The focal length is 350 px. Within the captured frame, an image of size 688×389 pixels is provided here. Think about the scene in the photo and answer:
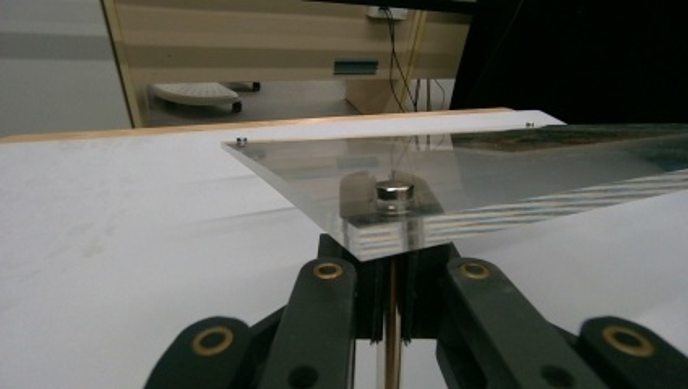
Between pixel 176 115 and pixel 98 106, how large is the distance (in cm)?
55.5

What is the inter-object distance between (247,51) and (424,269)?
1430 millimetres

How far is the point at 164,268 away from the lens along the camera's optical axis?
25.1cm

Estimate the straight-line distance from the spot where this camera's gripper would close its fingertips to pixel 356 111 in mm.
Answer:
1986

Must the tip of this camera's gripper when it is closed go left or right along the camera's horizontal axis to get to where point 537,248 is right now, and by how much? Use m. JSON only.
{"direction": "right", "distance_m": 0.168}

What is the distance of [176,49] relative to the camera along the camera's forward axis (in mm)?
1224

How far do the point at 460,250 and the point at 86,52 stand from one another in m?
1.277

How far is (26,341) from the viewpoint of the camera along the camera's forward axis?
0.198 m

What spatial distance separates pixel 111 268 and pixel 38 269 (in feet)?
0.146

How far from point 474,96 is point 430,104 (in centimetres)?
50.5

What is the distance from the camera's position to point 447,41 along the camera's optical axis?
1557 millimetres

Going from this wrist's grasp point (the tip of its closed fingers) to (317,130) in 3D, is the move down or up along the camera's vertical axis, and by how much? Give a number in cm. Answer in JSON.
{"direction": "up", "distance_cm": 9.1}

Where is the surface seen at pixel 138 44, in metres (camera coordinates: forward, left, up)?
(1.155, 0.680, 0.498)

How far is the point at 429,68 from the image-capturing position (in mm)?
1618

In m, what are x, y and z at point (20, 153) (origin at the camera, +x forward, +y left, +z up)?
(0.341, 0.316, 0.041)

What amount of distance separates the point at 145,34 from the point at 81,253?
116.3 cm

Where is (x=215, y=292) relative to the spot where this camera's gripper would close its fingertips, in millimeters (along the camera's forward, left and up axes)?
(126, 98, -59)

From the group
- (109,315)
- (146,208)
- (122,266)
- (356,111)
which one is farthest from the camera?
(356,111)

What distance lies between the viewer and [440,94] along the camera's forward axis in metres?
1.898

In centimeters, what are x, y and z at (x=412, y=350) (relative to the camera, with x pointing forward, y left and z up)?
(22.1, -4.3, -9.9)

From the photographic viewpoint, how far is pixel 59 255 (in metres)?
0.249

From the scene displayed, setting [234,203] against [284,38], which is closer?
[234,203]

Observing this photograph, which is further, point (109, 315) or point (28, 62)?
point (28, 62)

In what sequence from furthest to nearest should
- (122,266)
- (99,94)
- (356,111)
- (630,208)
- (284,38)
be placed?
(356,111) → (284,38) → (99,94) → (630,208) → (122,266)

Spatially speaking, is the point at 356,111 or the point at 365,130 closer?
the point at 365,130

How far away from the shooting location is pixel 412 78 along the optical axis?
5.341ft

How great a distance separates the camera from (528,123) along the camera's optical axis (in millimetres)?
576
